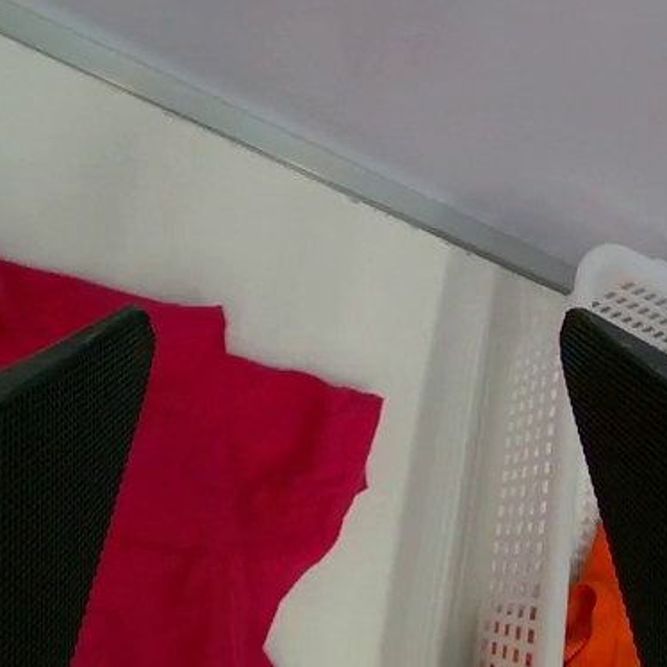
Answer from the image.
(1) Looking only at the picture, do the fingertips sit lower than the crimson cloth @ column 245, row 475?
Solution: No.
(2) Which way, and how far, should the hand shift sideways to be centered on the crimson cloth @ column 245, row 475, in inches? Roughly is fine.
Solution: 2 inches left or so.
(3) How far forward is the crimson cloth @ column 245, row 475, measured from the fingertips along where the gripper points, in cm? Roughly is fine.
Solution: 6 centimetres from the fingertips.
